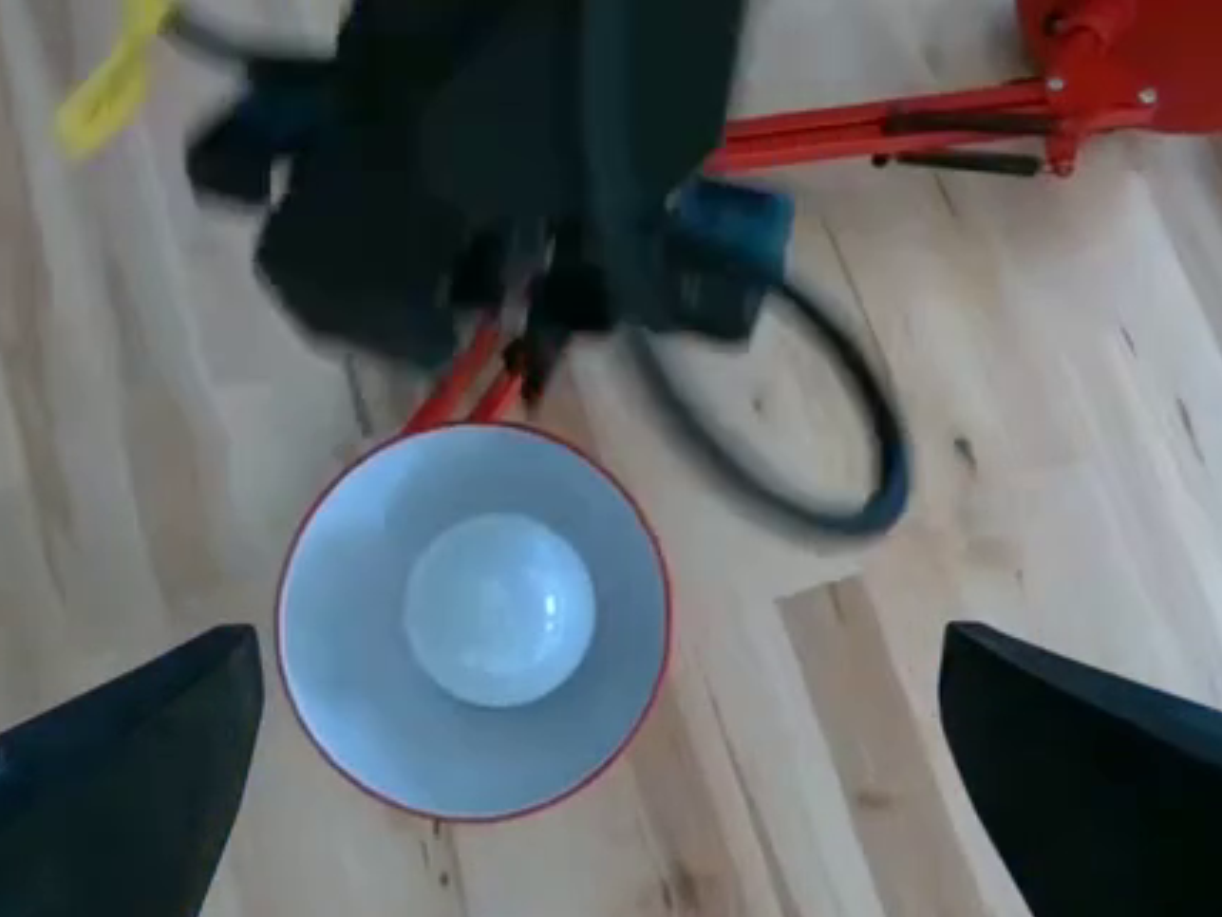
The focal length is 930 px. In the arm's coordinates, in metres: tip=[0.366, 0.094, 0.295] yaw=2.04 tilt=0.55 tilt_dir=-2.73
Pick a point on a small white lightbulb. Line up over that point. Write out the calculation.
Small white lightbulb: at (499, 608)
Spot straight below the gripper: (529, 673)
Gap right in the image: about -0.009 m
Gap up in the image: about 0.019 m
Image right, in the arm's axes = (cos(yaw), sin(yaw)) = (cos(2.04), sin(2.04)) = (-0.452, 0.892)
Image up, in the arm's axes = (-sin(yaw), cos(yaw)) = (-0.892, -0.452)
Move = gap right * image right + gap up * image up = -0.009 * (-0.452, 0.892) + 0.019 * (-0.892, -0.452) = (-0.013, -0.017) m
Target = tip + move = (0.366, 0.094) + (-0.013, -0.017) = (0.353, 0.077) m
Distance to move = sqrt((-0.013)^2 + (-0.017)^2) = 0.021 m
Lined up before the move (within 0.02 m)? 0.021 >= 0.02, so no
